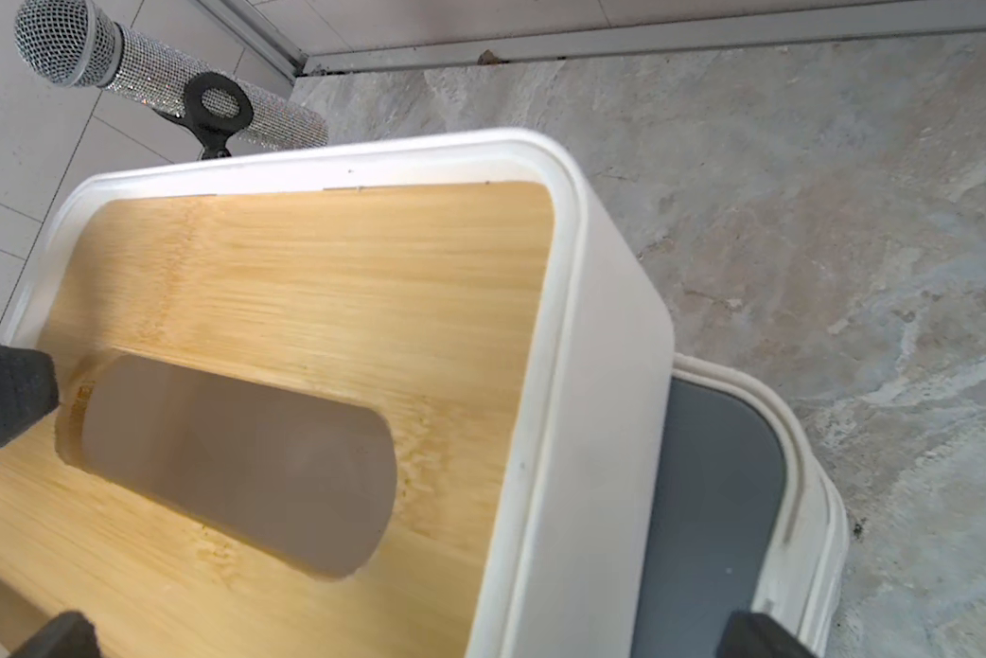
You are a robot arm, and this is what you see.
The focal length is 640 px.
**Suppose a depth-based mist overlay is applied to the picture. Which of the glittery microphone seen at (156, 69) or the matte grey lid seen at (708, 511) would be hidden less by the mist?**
the matte grey lid

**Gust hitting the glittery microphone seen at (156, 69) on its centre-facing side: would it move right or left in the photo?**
left

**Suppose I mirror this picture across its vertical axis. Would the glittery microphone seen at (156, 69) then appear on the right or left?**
right

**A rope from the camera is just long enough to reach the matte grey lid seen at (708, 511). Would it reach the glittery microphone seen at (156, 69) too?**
no

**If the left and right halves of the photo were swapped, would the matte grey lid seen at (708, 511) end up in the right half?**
no

